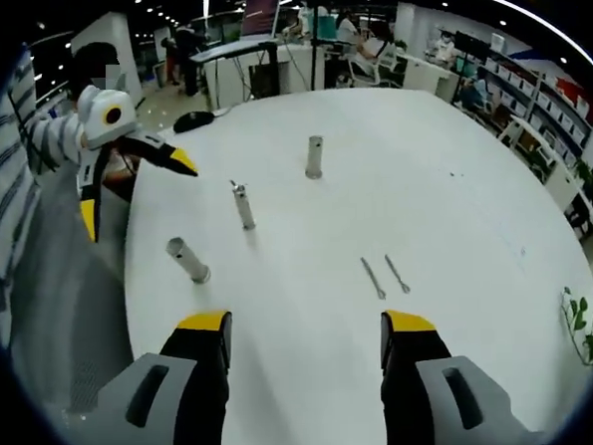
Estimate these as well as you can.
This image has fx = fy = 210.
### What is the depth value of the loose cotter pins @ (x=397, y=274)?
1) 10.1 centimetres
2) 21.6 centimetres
2) 21.6 centimetres

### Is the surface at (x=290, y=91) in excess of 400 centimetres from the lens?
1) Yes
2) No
2) No

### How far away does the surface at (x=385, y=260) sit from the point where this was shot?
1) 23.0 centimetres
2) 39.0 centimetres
1) 23.0 centimetres

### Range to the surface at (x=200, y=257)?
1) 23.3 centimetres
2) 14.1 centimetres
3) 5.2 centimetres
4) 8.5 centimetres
1) 23.3 centimetres

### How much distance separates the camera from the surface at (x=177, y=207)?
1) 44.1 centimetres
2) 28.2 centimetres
2) 28.2 centimetres

